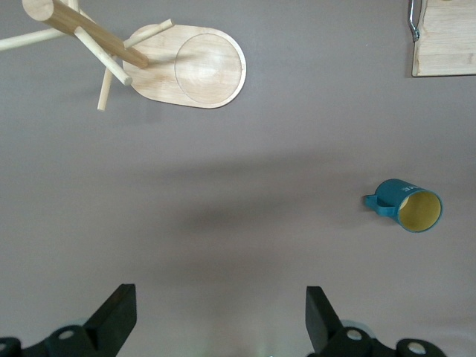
I'm about to grab the cup. How wide is it (metres)?
0.071m

